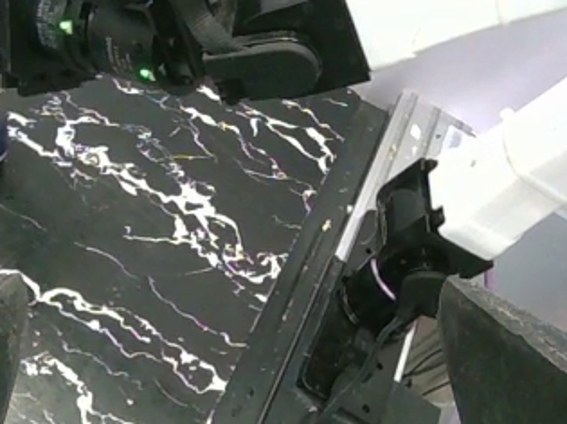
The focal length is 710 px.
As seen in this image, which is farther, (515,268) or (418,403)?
(515,268)

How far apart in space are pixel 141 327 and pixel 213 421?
83 millimetres

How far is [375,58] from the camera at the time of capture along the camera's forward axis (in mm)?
349

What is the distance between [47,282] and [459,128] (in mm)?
492

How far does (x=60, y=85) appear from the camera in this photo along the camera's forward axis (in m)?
0.44

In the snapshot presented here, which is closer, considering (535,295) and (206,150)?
(206,150)

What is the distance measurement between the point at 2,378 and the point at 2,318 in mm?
12

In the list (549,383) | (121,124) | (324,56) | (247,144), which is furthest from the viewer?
(247,144)

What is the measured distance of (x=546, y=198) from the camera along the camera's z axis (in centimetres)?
43.6

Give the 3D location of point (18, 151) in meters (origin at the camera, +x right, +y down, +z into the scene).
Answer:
(-0.208, -0.047, 0.542)

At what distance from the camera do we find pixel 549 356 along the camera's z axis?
0.10m

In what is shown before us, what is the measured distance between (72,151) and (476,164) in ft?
1.03

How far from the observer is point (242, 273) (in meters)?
0.57

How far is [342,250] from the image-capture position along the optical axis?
62.6 centimetres

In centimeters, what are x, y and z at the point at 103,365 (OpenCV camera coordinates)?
(-12.3, 10.5, 47.5)

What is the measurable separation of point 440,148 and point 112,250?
15.30 inches

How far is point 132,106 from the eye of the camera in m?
0.62

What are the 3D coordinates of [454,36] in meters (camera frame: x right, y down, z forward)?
(0.082, -0.084, 0.343)

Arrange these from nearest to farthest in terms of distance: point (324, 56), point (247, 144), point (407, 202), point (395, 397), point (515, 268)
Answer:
point (324, 56), point (407, 202), point (395, 397), point (247, 144), point (515, 268)

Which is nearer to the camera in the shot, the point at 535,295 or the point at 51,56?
the point at 51,56

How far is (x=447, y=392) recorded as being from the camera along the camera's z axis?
0.58m

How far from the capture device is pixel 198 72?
366mm

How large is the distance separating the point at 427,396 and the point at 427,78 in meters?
0.36
